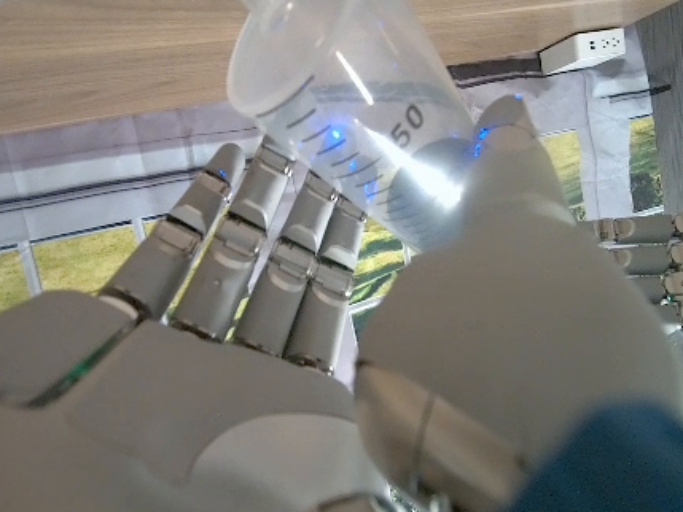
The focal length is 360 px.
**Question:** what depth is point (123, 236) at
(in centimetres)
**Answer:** 43.7 cm

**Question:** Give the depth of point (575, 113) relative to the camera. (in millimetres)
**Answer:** 767 mm

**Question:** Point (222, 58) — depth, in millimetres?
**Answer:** 372 mm

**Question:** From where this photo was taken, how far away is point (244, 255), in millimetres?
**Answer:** 108 mm

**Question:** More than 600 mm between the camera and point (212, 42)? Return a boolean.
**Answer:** false

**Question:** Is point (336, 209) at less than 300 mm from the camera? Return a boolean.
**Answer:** true

